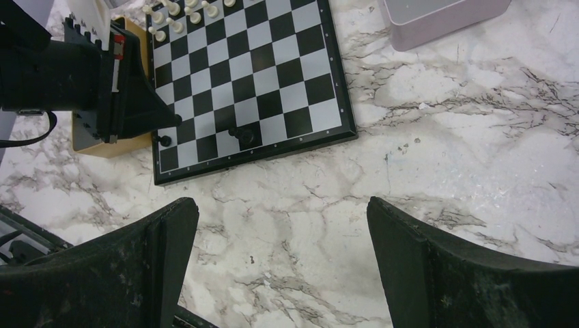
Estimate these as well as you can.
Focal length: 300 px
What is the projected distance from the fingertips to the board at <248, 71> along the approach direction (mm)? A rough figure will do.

251 mm.

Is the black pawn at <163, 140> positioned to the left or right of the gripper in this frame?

Left.

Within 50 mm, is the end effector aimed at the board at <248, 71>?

Nope.

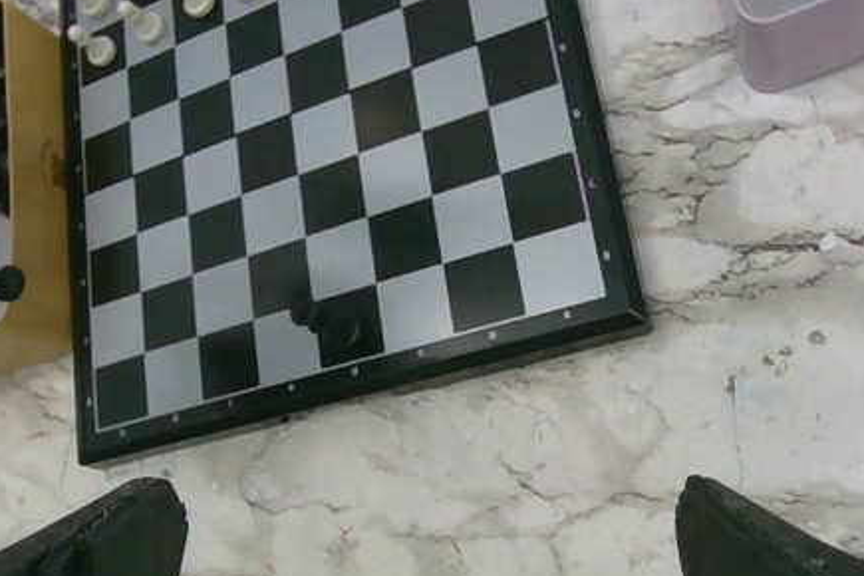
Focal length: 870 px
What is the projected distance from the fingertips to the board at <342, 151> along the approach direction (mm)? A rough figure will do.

253 mm.

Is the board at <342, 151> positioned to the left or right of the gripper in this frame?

Left.

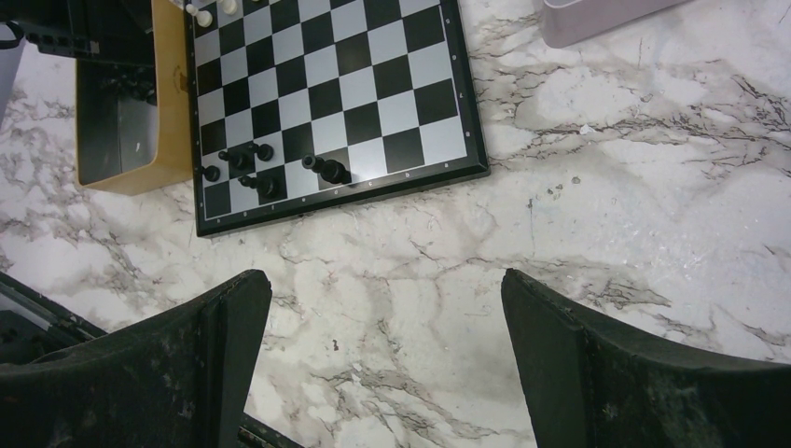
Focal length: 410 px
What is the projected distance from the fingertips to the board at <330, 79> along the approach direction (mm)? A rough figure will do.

241 mm.

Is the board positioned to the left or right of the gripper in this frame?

Left.

